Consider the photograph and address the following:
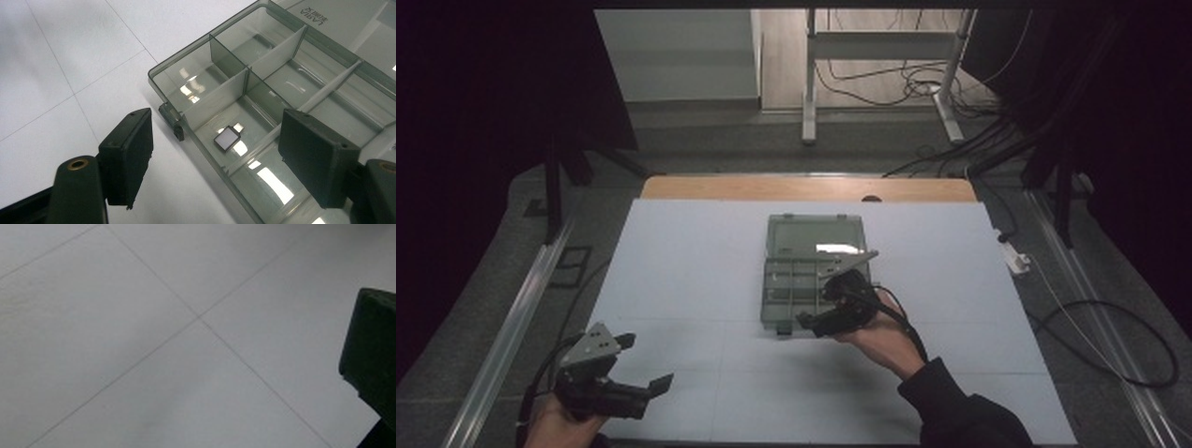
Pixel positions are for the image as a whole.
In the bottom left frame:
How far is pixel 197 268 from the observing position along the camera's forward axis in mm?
246

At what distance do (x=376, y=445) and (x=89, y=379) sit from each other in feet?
0.512

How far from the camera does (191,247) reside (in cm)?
25.4

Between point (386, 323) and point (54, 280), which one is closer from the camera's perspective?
point (386, 323)

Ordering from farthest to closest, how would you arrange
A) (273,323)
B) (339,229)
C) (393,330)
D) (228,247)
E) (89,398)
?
1. (339,229)
2. (228,247)
3. (273,323)
4. (89,398)
5. (393,330)

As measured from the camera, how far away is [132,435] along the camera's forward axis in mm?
187

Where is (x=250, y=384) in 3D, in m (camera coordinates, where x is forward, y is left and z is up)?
(0.216, -0.028, -0.027)

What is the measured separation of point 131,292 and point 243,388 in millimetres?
86

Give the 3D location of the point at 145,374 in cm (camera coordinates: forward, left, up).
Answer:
(20.4, 2.9, -2.1)

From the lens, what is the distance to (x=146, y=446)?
18.6 cm

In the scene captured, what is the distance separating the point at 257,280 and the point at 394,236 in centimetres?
12.1

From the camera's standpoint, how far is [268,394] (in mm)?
216

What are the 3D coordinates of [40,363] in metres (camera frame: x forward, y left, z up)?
(0.191, 0.084, -0.015)

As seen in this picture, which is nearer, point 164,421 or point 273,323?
point 164,421

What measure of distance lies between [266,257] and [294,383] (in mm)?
89

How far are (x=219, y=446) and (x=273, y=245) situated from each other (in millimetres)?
146

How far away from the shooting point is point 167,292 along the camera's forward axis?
232 mm

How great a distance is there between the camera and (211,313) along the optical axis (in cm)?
23.2

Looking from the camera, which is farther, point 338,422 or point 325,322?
point 325,322

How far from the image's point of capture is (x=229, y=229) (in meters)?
0.268

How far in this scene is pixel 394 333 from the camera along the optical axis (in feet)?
0.279

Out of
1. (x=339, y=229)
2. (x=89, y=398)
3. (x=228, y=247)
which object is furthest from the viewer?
(x=339, y=229)

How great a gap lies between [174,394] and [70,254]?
11.0 cm
